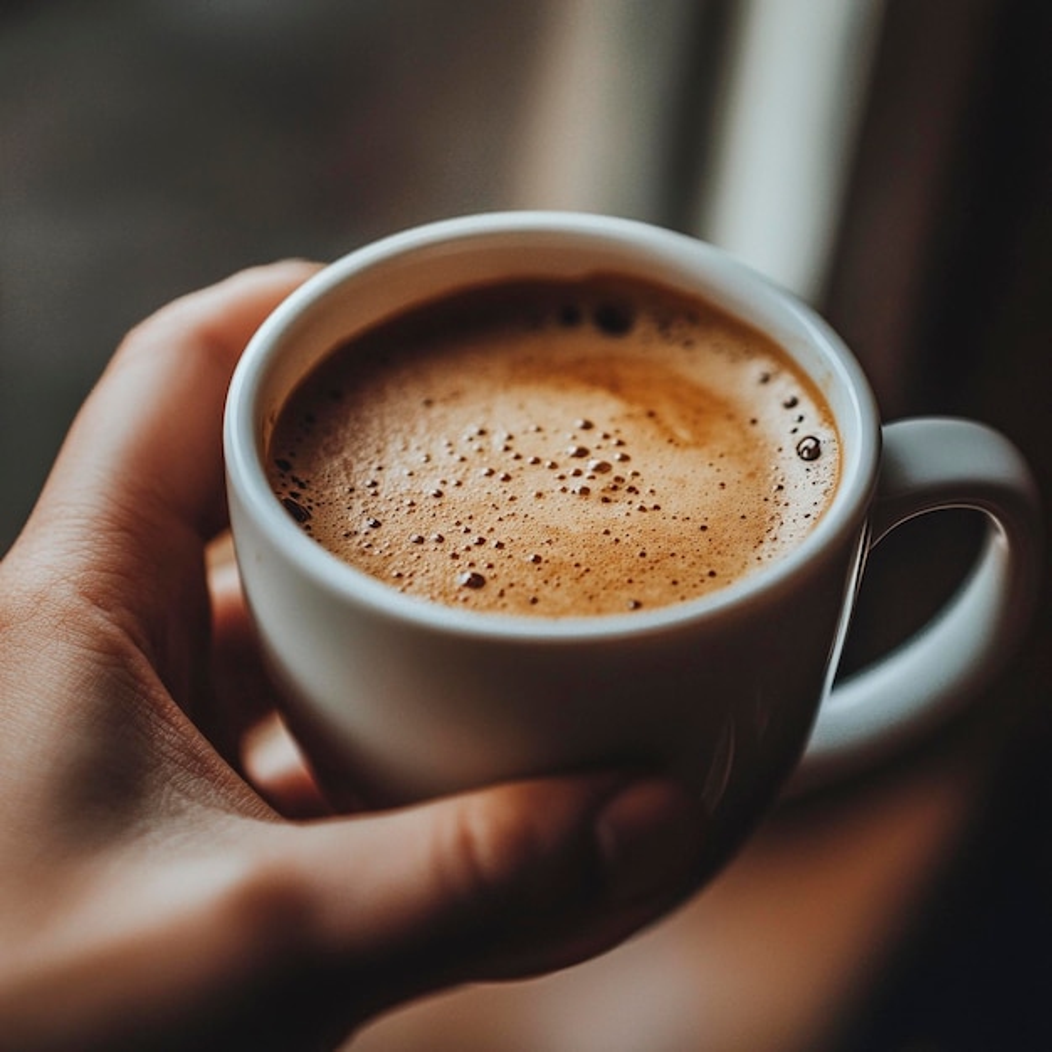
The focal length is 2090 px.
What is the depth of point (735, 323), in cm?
29.6
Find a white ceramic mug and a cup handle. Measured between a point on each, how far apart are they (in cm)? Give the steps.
White ceramic mug: pixel (636, 662), depth ≈ 23.5 cm
Cup handle: pixel (963, 617), depth ≈ 29.6 cm
Gap in the image plane ≈ 5.0 cm
Depth gap = 29.6 - 23.5 = 6.1 cm
Total distance = √(gap in the image plane² + depth gap²) = √(5.0² + 6.1²) = 7.9 cm
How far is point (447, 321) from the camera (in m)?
0.30
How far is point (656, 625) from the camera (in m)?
0.23
